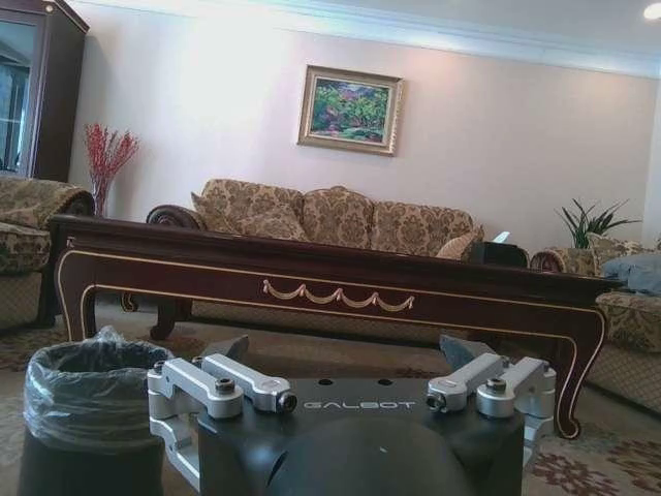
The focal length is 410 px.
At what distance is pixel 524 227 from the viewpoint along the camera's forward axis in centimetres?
334.3

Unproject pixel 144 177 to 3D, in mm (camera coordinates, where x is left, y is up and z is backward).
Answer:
(1467, 594, -3255)

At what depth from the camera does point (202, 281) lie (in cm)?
119.8

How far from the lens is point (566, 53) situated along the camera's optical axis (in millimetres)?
3393

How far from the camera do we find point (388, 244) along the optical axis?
9.521 ft

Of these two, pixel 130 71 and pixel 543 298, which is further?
pixel 130 71

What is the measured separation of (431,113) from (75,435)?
10.929 ft

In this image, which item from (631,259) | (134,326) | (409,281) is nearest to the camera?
(409,281)

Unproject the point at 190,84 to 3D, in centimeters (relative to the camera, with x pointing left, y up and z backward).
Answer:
(109.7, 135.3, -326.7)

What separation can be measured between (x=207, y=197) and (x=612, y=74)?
352.3 cm

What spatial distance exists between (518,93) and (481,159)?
2.138 feet

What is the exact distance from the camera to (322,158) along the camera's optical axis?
10.859ft

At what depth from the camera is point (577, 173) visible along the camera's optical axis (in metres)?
3.37

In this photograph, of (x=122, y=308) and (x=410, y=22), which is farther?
(x=410, y=22)

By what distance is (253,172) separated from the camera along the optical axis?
10.792 ft

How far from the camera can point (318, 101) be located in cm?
329.9

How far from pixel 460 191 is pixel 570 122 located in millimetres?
1126

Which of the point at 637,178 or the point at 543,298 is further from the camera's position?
the point at 637,178

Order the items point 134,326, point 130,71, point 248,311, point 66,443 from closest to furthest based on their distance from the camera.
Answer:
point 66,443 < point 134,326 < point 248,311 < point 130,71

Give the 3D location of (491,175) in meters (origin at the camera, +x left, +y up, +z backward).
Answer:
(-1.374, 0.628, -3.346)

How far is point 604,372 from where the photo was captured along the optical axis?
1741mm

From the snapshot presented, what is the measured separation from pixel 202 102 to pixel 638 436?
10.985 feet

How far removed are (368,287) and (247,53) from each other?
9.190ft
